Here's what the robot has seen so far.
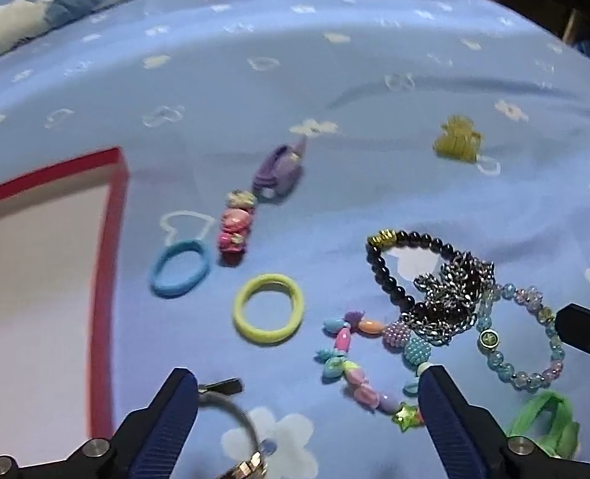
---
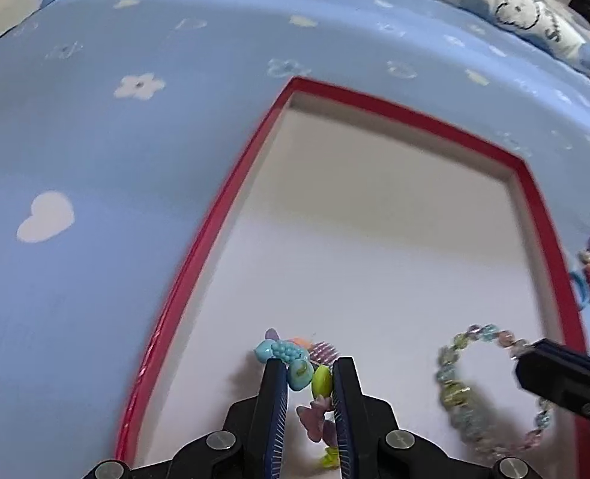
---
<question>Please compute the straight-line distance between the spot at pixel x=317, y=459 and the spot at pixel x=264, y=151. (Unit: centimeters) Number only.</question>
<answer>17.9</answer>
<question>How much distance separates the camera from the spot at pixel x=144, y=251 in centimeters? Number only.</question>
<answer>17.7</answer>
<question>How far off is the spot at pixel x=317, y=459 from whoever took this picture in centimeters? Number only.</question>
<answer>12.8</answer>
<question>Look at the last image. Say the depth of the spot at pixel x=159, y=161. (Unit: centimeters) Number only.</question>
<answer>22.1</answer>
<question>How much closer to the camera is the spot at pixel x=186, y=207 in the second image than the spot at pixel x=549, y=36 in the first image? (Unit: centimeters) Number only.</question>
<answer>42.2</answer>
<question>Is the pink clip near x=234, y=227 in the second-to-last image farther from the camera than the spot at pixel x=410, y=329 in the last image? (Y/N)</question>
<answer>Y</answer>
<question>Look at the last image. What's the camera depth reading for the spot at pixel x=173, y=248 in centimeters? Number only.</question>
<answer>18.2</answer>
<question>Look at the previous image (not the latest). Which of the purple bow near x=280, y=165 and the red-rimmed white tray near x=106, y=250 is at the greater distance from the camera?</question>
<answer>purple bow</answer>
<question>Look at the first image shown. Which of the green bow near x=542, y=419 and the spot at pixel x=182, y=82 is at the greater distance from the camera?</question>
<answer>spot at pixel x=182, y=82</answer>
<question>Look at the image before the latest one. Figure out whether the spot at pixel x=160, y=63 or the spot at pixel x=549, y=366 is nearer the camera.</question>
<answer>spot at pixel x=549, y=366</answer>
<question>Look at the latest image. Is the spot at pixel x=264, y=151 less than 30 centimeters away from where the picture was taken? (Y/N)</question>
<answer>Y</answer>
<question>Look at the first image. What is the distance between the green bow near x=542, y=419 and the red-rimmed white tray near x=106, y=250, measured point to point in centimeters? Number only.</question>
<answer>25.5</answer>
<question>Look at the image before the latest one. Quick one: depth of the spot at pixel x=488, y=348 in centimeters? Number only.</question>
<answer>17.3</answer>
